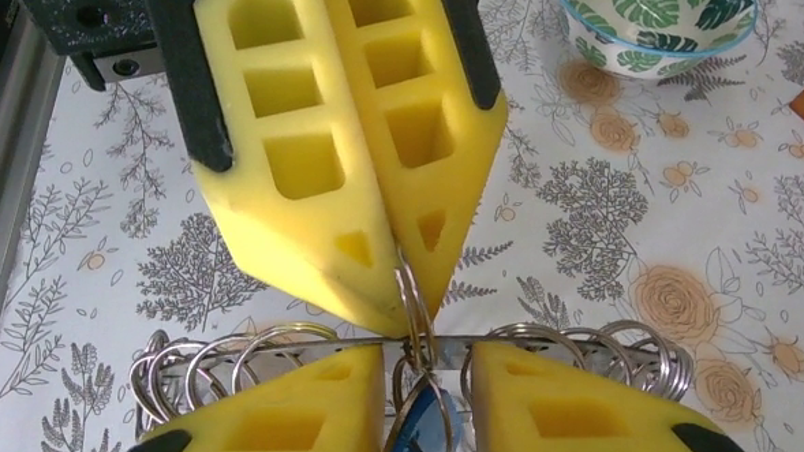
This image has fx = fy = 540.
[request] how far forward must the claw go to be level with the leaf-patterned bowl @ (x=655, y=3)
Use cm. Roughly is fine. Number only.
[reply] 30
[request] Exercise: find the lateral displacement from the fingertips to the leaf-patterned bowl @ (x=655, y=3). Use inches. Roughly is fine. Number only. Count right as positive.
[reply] +6
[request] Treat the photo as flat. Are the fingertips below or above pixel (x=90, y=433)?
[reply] above
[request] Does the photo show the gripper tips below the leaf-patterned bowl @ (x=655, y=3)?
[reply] yes
